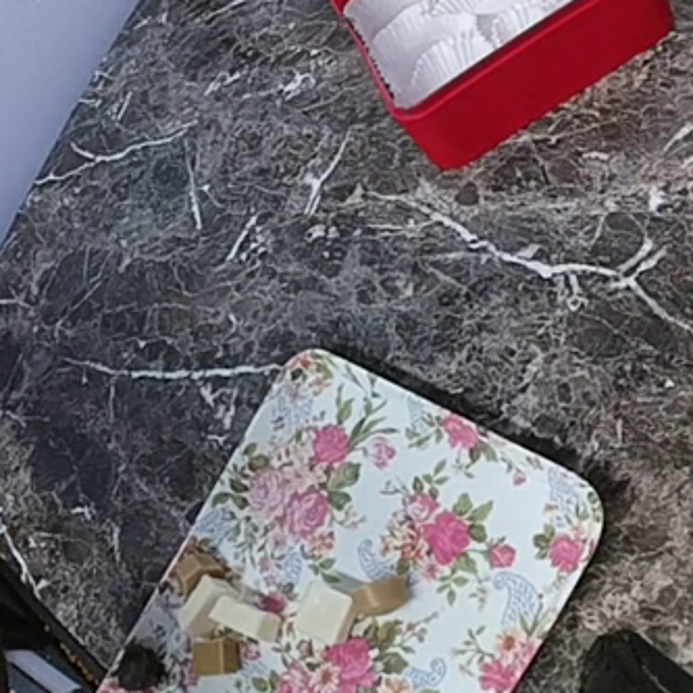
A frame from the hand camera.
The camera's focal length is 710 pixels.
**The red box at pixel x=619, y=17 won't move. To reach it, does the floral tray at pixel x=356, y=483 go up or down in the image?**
up

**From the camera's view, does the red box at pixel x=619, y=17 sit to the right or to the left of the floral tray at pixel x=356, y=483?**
right

